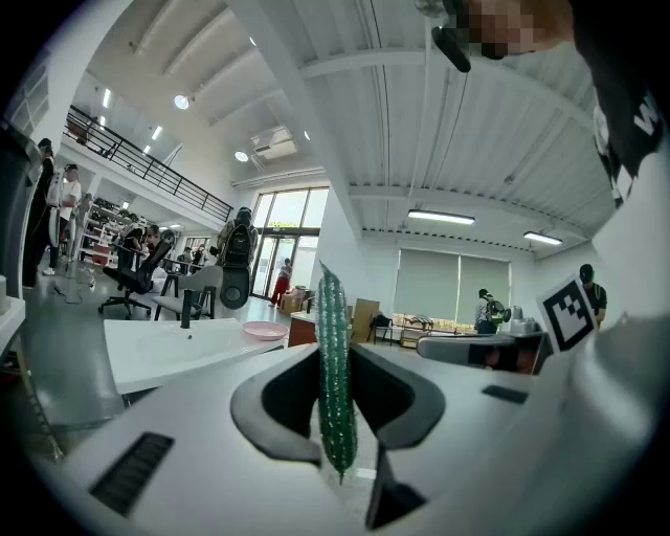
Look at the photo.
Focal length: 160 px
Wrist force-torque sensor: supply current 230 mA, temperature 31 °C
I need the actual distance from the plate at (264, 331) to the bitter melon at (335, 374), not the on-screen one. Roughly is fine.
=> 0.9 m
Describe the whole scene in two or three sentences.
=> A wide fisheye view shows a large, bright indoor workspace with a high white ceiling, a railed upper level and tall glass doors. In the foreground, dark gripper jaws hold a long, bumpy green vegetable, with a white table and a pink dish beyond. Several people, office chairs and assorted equipment are visible in the background.
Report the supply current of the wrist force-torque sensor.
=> 230 mA
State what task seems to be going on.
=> The gripper seems to be picking up or moving a bumpy green vegetable, perhaps to the pink dish.
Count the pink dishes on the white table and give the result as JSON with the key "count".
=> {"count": 1}
